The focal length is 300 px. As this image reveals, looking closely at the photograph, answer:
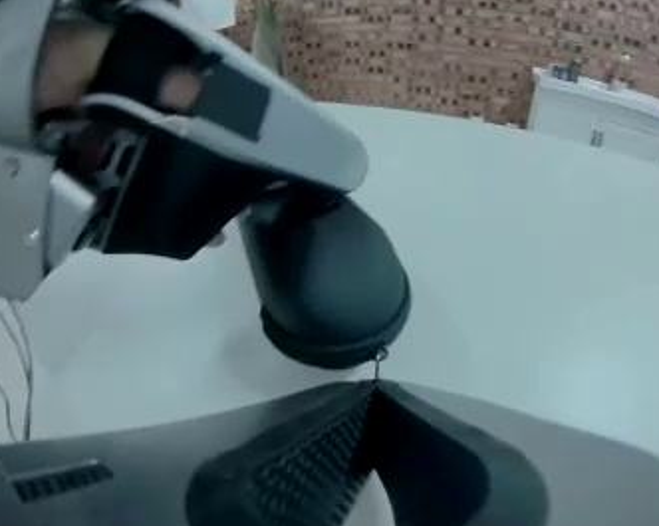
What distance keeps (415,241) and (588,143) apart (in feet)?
5.29

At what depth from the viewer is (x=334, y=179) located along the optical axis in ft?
0.36

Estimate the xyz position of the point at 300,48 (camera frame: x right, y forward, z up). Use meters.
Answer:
(-0.275, 2.052, 1.686)

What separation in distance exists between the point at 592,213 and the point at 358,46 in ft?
7.22

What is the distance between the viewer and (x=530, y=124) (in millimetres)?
1413

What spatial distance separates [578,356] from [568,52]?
208.6 cm

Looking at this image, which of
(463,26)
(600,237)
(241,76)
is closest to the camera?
(241,76)

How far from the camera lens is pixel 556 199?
0.25m

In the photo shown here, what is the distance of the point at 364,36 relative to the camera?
1.77 meters

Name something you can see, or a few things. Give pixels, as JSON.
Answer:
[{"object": "case", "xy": [326, 282]}]

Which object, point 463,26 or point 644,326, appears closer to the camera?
point 644,326

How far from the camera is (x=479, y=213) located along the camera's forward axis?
0.812 ft

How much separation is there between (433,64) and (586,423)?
2170 millimetres

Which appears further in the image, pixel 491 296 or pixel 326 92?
pixel 326 92

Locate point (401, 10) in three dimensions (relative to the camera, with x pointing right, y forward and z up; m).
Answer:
(0.428, 1.533, 1.650)

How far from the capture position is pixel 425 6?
1446 millimetres

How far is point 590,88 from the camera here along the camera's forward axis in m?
0.95

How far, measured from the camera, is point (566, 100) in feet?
3.45
